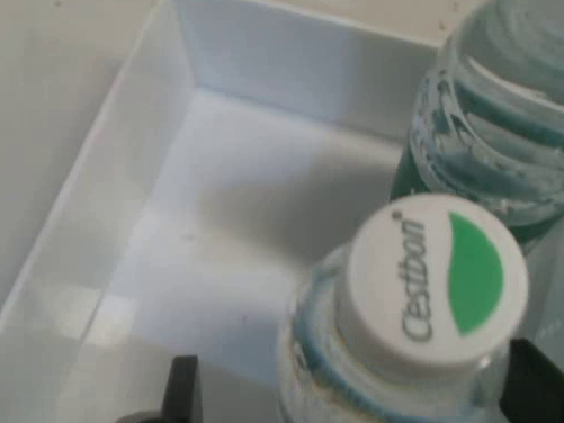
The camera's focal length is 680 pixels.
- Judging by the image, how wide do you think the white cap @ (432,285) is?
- 3.2 cm.
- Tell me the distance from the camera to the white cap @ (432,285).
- 11.9 cm.
